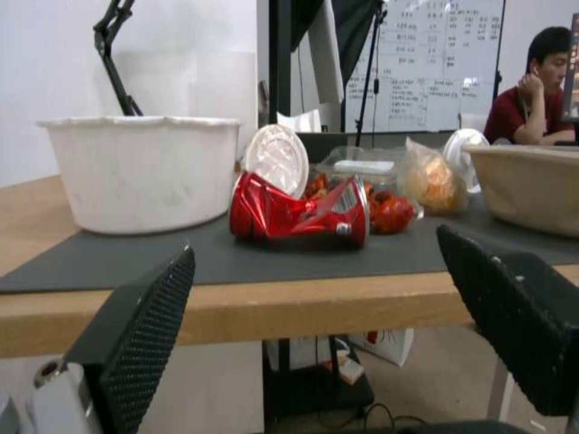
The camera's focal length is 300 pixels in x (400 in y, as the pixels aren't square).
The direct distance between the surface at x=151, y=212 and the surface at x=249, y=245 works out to 108 mm.
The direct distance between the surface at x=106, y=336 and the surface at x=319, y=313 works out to 151 mm.
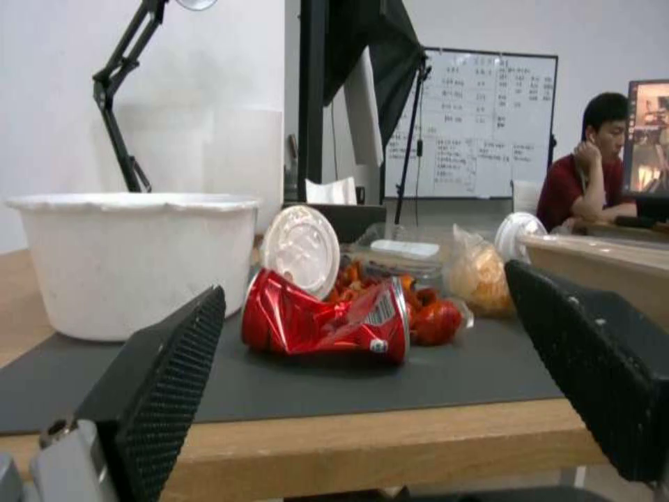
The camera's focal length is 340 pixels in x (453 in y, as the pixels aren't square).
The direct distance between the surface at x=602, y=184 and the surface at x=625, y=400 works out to 2024 mm.
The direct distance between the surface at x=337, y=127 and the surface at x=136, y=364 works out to 2659 mm.
